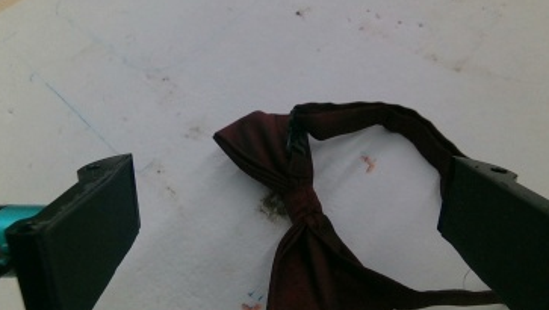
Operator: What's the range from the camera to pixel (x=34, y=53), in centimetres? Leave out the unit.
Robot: 27
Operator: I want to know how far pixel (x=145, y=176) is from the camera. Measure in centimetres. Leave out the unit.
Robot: 20
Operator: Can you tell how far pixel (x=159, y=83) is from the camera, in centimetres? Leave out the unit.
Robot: 23
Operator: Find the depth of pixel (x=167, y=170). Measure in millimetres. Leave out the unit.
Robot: 197
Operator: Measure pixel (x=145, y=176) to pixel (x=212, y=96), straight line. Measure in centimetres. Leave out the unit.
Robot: 7
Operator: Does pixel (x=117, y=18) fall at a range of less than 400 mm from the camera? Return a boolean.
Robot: True
